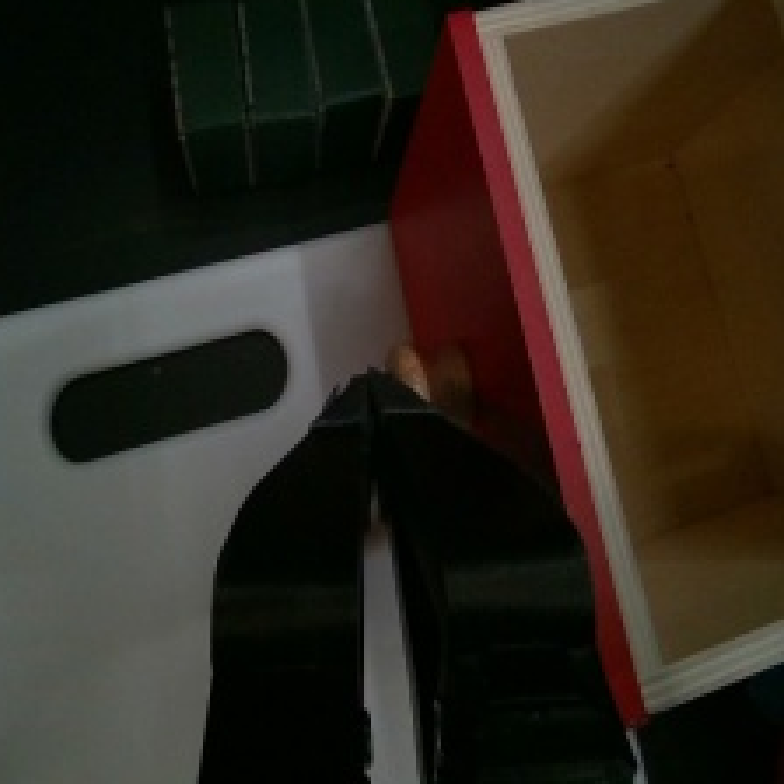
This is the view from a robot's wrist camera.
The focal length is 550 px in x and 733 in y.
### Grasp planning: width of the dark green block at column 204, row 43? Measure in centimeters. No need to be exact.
Approx. 2 centimeters

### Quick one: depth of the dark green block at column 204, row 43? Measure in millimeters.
Approx. 182 millimeters

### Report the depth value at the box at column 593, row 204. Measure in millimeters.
Approx. 216 millimeters

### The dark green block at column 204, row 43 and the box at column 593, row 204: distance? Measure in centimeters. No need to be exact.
Approx. 15 centimeters

